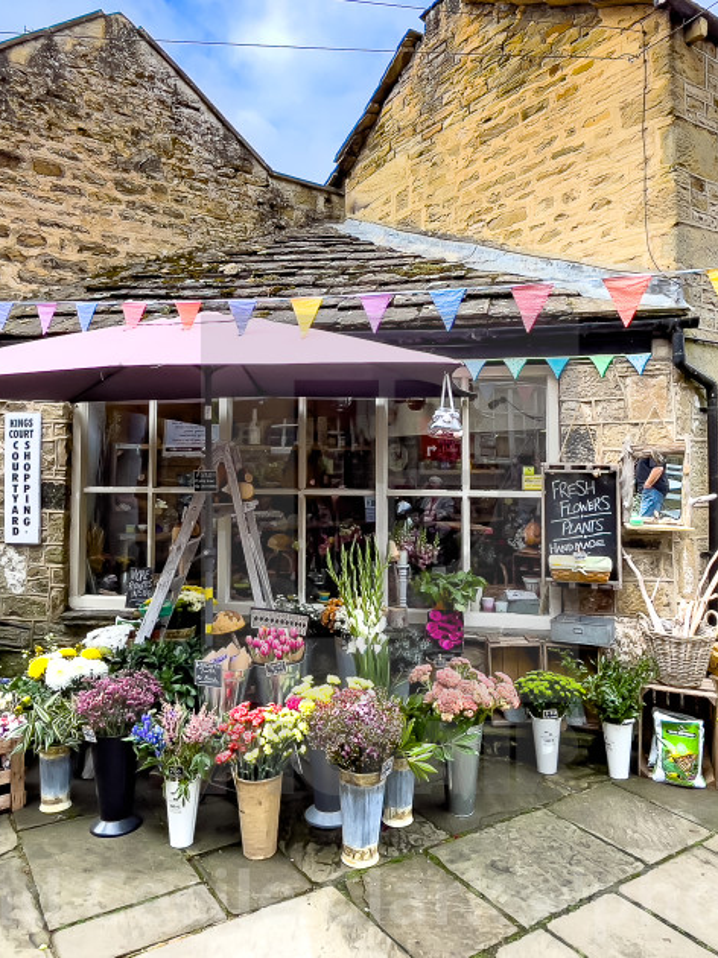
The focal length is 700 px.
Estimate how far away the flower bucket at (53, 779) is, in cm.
377.4
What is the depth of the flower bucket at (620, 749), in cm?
434.8
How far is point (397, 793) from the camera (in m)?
3.65
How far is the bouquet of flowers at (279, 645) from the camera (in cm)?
389.6
